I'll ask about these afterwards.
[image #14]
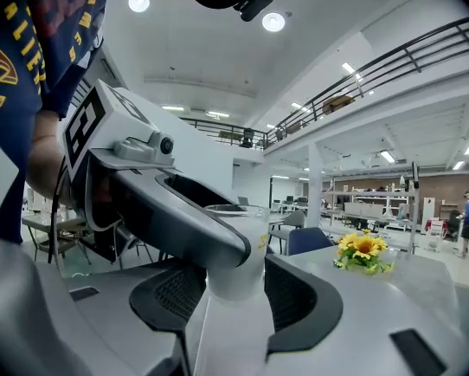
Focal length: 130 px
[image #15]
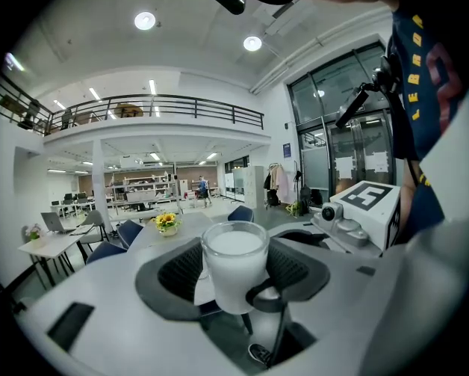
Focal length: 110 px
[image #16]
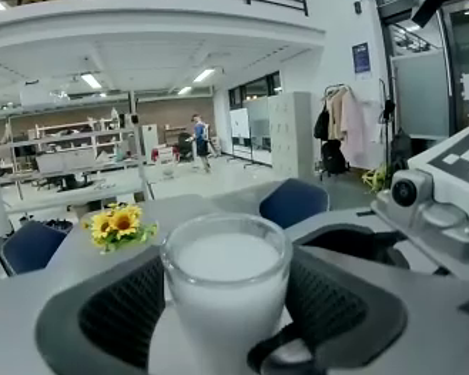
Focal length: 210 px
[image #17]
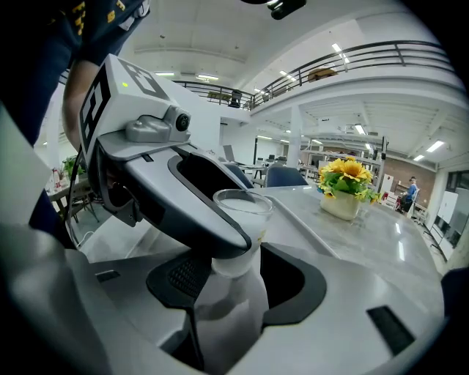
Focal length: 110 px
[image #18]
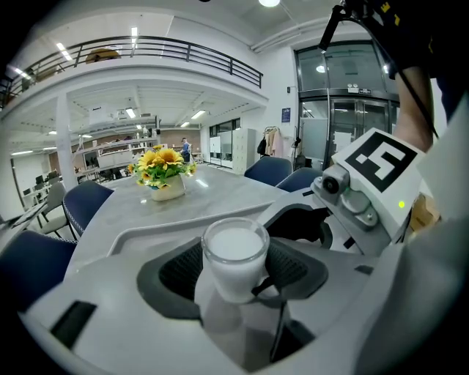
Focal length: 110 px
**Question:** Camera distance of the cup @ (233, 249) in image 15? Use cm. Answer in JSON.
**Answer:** {"value_cm": 8.0}

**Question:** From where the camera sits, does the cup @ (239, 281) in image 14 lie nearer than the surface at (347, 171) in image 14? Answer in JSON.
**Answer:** {"value": true}

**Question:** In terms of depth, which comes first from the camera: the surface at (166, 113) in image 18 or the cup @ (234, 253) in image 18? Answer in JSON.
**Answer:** {"value": "cup @ (234, 253) in image 18"}

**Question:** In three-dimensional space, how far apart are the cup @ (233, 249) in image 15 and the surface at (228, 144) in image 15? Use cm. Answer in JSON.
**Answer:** {"value_cm": 490.2}

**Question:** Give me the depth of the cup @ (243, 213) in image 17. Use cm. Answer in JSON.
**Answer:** {"value_cm": 9.7}

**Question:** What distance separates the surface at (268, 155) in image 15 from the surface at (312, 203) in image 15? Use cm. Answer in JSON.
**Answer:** {"value_cm": 237.9}

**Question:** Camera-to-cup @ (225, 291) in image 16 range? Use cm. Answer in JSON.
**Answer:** {"value_cm": 7.5}

